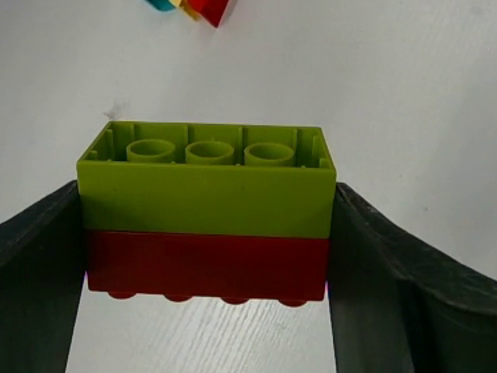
Input: Which way would a fan aimed from the red lego at pixel [177, 267] at the green brick at pixel [269, 187] push the air, left or right as seen by the camera?
Output: Right.
Input: After turning the picture upside down, would the red lego at pixel [177, 267] end up nearer the top edge than the green brick at pixel [269, 187]?
Output: Yes.
Input: A guess about which side of the green brick at pixel [269, 187] the red lego at pixel [177, 267] is on turned out incorrect. Which side was guessed, right or left?
Output: Right.
